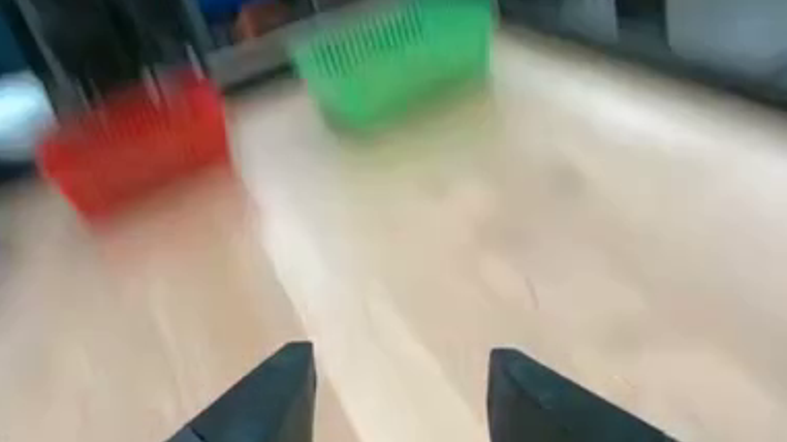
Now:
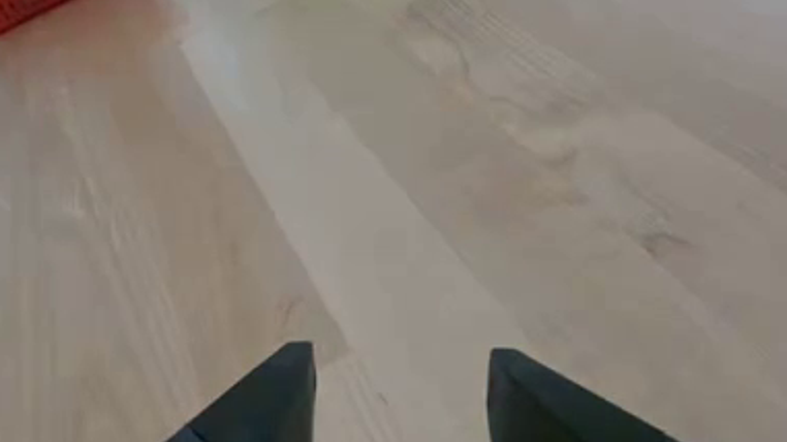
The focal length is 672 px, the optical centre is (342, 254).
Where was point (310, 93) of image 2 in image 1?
[381, 291]
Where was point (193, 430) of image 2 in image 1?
on the gripper
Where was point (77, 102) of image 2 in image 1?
[167, 284]
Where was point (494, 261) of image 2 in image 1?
out of view
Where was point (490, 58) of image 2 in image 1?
[547, 267]
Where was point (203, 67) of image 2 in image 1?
[283, 258]
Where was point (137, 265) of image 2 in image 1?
out of view
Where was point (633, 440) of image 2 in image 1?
on the gripper
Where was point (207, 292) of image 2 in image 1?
out of view
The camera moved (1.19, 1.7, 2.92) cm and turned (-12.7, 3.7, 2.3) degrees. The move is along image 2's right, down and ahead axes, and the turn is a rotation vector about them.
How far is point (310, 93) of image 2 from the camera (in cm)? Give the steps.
Same point in image 1: (381, 291)
Lens distortion: small
With the camera's turn undone = (381, 291) rotated by (12.7, -3.7, -2.3) degrees = (336, 140)
Disparity in y = 140 - 93 = 47 px
Pixels from centre = 140 - 254 = -114 px
Depth = (focal length * move down - pixels from centre * move ahead) / disparity = (672 * 1.7 - (-114) * 2.92) / 47 = (1142.4 - (-332.88)) / 47 = 1475.28 / 47 = 31.4 cm
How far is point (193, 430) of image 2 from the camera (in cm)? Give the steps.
Same point in image 1: it moves with the camera, so can't triangulate
Depth ≈ 7.3 cm
